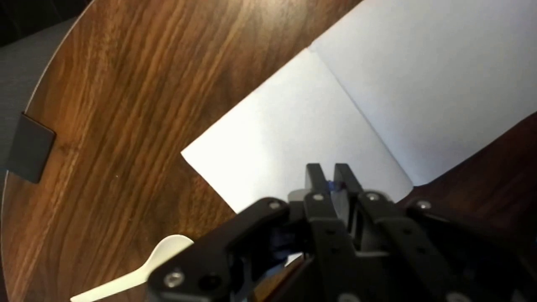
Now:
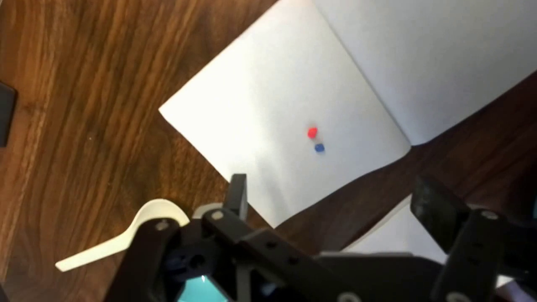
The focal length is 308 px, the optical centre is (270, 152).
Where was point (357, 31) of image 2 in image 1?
[360, 84]
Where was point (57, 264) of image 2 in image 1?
[72, 299]
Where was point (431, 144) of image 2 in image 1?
[433, 186]
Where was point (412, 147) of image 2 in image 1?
[414, 187]
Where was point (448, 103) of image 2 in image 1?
[446, 147]
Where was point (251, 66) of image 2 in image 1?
[266, 114]
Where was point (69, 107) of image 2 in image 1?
[100, 148]
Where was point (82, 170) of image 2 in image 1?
[105, 206]
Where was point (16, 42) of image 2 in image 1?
[61, 91]
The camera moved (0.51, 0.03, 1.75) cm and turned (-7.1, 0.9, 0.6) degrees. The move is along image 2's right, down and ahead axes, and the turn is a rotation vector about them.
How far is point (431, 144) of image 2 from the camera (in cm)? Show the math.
In image 1: (433, 186)
Lens distortion: small
Corrected for the turn = (433, 186) rotated by (7.1, -0.9, -0.6) degrees = (426, 146)
Disparity in x = 426 − 431 = -5 px, too small to triangulate
Estimated depth ≈ 20.0 cm
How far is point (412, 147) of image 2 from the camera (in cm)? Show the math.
In image 1: (414, 187)
Lens distortion: small
Corrected for the turn = (414, 187) rotated by (7.1, -0.9, -0.6) degrees = (407, 147)
Disparity in x = 407 − 412 = -5 px, too small to triangulate
Estimated depth ≈ 20.1 cm
